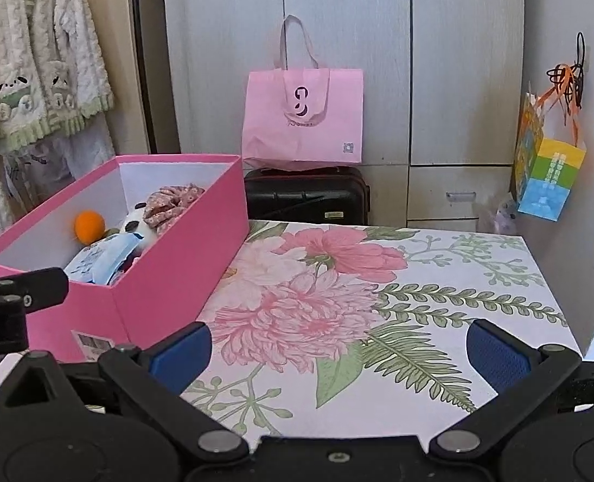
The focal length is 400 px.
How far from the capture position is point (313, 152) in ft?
3.332

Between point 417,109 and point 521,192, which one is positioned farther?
point 417,109

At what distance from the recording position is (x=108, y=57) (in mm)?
1167

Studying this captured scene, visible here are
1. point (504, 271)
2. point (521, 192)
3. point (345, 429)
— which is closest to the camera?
point (345, 429)

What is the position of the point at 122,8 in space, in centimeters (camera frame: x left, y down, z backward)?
(59.6, -75.3, -108.1)

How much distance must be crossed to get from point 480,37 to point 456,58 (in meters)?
0.101

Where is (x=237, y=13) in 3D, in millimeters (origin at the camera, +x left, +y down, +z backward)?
(180, -631, -991)

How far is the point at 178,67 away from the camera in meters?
1.080

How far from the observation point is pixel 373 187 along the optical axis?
3.996ft

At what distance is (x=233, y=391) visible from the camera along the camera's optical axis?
1.035 feet

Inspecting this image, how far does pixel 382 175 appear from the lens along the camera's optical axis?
47.11 inches

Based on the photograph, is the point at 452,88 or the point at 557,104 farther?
the point at 452,88

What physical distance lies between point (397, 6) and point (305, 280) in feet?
2.900

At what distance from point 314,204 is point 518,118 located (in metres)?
0.690

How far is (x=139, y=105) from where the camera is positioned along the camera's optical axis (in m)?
1.255

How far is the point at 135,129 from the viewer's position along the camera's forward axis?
129.6 centimetres

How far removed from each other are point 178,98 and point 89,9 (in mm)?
452

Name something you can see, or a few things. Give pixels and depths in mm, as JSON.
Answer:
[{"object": "black suitcase", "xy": [307, 197], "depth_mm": 1006}, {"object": "colourful bag", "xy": [546, 170], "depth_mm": 715}, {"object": "table", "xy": [386, 300], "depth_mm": 406}, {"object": "pink tote bag", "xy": [305, 116], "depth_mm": 1010}, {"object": "box", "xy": [169, 278], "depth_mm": 341}]
